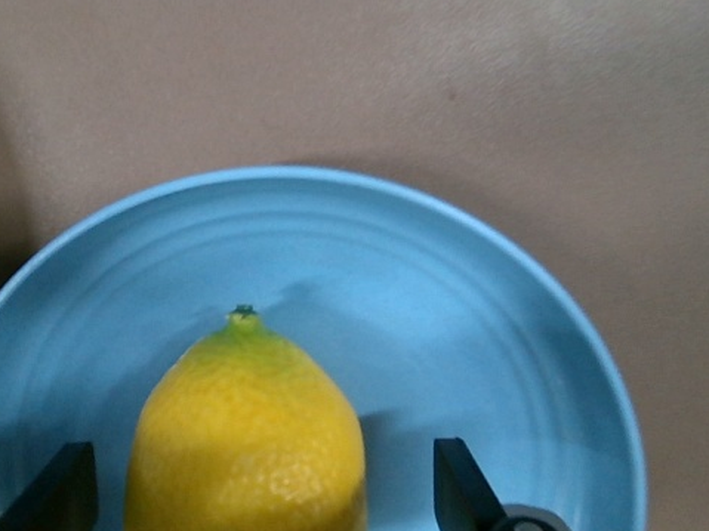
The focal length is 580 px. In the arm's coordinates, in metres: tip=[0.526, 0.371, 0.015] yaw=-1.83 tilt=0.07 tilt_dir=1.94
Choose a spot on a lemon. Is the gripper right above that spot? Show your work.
Lemon: at (246, 466)
Where the gripper would land: (266, 447)
Error right in the picture ~ 0.001 m
Error up in the picture ~ 0.019 m (measured in the arm's xy plane; from this camera angle, the point appears below the landing spot)
Picture right, in the arm's axes = (cos(yaw), sin(yaw)) = (cos(-1.83), sin(-1.83)) = (-0.256, -0.967)
Picture up, in the arm's axes = (-sin(yaw), cos(yaw)) = (0.967, -0.256)
Move = error right * picture right + error up * picture up = 0.001 * (-0.256, -0.967) + 0.019 * (0.967, -0.256) = (0.018, -0.006) m
New position = tip + move = (0.526, 0.371) + (0.018, -0.006) = (0.544, 0.365) m
Distance to move = sqrt(0.018**2 + (-0.006)**2) = 0.019 m
Lined up (within 0.02 m)? 0.019 < 0.02, so yes
